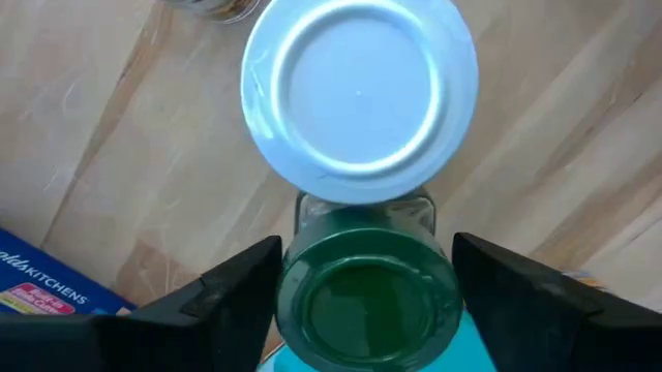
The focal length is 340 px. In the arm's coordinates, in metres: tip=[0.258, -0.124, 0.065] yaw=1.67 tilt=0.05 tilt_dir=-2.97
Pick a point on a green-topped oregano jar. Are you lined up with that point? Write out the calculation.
Green-topped oregano jar: at (368, 300)
Where the gripper would land: (364, 247)
Offset right in the picture ≈ -0.002 m
Offset up in the picture ≈ 0.002 m
Picture right, in the arm's axes = (cos(yaw), sin(yaw)) = (cos(1.67), sin(1.67)) = (-0.099, 0.995)
Picture up, in the arm's axes = (-sin(yaw), cos(yaw)) = (-0.995, -0.099)
Move = offset right × picture right + offset up × picture up = -0.002 × (-0.099, 0.995) + 0.002 × (-0.995, -0.099) = (-0.002, -0.002) m
New position = tip + move = (0.258, -0.124) + (-0.002, -0.002) = (0.256, -0.126) m
Length of the move = √((-0.002)² + (-0.002)²) = 0.003 m
Lined up (within 0.02 m)? 0.003 < 0.02, so yes
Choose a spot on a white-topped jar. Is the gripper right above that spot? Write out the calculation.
White-topped jar: at (360, 98)
Where the gripper would land: (364, 247)
Offset right in the picture ≈ -0.005 m
Offset up in the picture ≈ 0.049 m
Picture right, in the arm's axes = (cos(yaw), sin(yaw)) = (cos(1.67), sin(1.67)) = (-0.099, 0.995)
Picture up, in the arm's axes = (-sin(yaw), cos(yaw)) = (-0.995, -0.099)
Move = offset right × picture right + offset up × picture up = -0.005 × (-0.099, 0.995) + 0.049 × (-0.995, -0.099) = (-0.048, -0.010) m
New position = tip + move = (0.258, -0.124) + (-0.048, -0.010) = (0.210, -0.134) m
Length of the move = √((-0.048)² + (-0.010)²) = 0.049 m
Lined up (within 0.02 m)? 0.049 ≥ 0.02, so no
